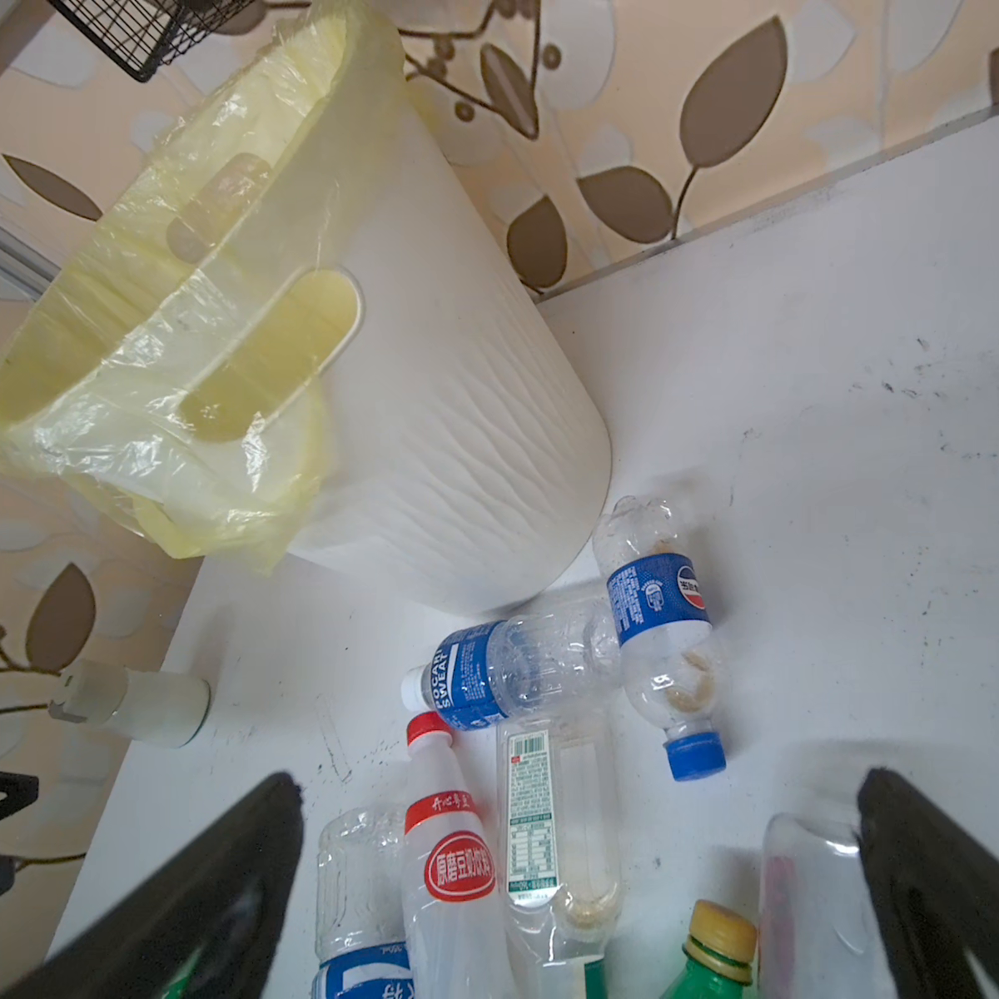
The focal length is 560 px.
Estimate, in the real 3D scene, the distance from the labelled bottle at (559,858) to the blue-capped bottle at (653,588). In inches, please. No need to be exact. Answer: 6 inches.
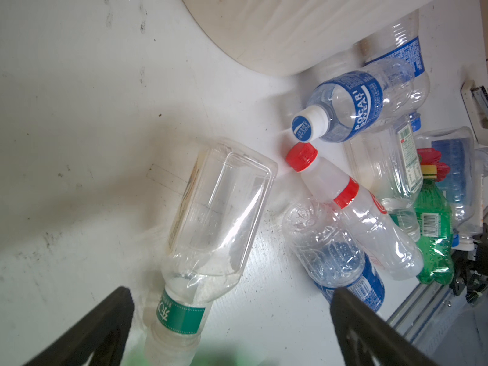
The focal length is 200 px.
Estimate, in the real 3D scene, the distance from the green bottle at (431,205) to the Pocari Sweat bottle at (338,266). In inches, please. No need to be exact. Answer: 8 inches.
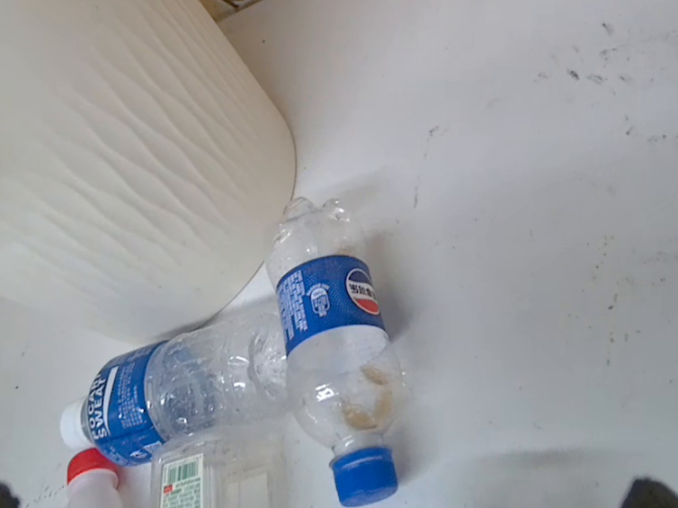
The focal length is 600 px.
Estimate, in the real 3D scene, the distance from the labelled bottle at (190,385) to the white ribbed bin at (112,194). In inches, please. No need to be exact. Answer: 4 inches.
